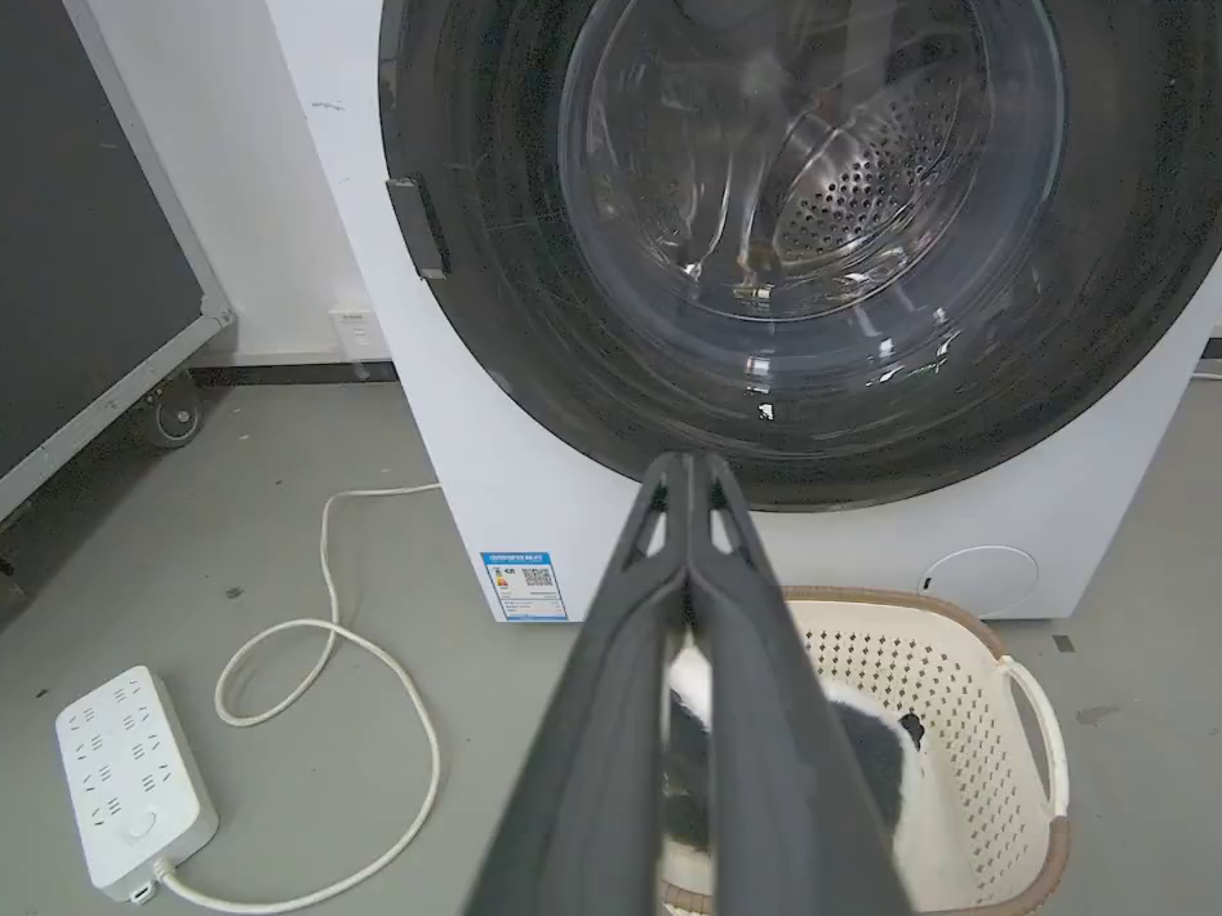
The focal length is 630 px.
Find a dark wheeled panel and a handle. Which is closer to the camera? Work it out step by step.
Dark wheeled panel: at (29, 284), depth ≈ 75.0 cm
Handle: at (417, 226), depth ≈ 36.7 cm
Depths: 36.7 < 75.0
Closer: handle
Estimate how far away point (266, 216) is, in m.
0.974
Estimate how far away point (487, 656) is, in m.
0.677
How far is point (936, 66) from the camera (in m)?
0.377
